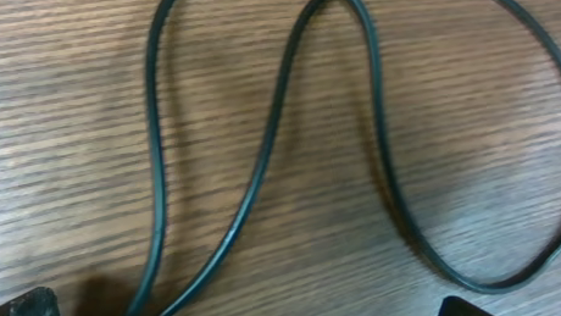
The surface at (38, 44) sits 103 mm from the camera.
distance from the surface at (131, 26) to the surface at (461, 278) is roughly 141 mm
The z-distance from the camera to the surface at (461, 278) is 147 mm.
